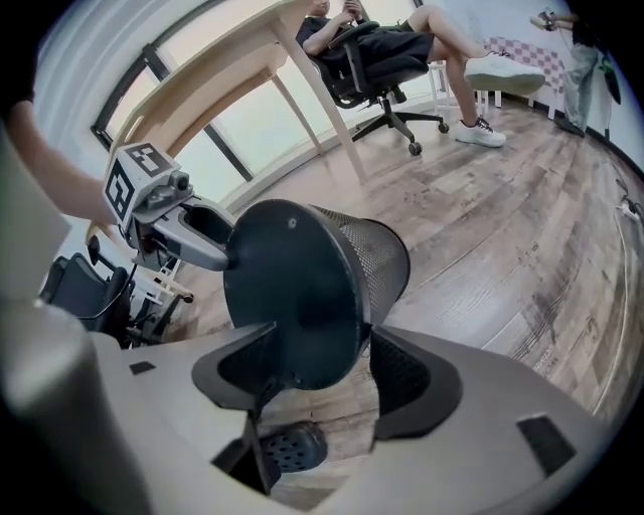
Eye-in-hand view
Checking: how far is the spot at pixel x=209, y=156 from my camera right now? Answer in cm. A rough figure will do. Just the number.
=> 101
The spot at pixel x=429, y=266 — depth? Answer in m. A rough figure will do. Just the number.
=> 0.35
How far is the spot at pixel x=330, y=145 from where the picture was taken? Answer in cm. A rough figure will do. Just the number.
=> 107
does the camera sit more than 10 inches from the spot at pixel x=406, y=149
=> Yep
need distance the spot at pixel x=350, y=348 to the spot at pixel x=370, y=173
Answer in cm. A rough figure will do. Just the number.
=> 77
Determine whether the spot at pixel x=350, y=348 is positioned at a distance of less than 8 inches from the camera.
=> Yep
